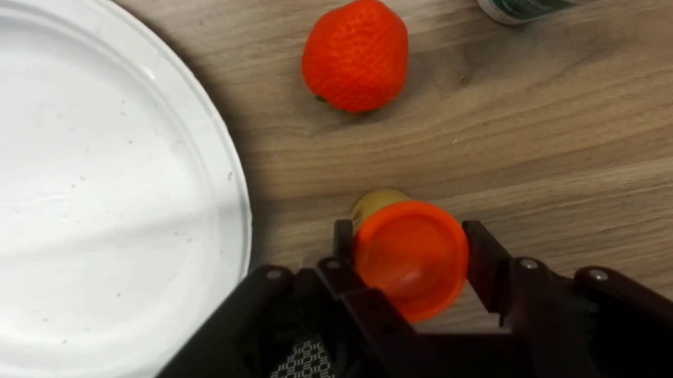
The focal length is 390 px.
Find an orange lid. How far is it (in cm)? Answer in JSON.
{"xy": [415, 262], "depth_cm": 15.6}
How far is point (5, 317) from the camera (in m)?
0.21
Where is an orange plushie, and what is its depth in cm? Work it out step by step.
Position in the image: (357, 58)
Opposite edges: (302, 56), (407, 56)
Size in the image = 407 - 302 = 105 px
True size ≈ 4.3 cm
Depth = focal length × true size / size in the image = 390 × 4.3 / 105 = 16.0 cm
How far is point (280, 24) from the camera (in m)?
0.18
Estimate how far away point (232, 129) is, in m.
0.19
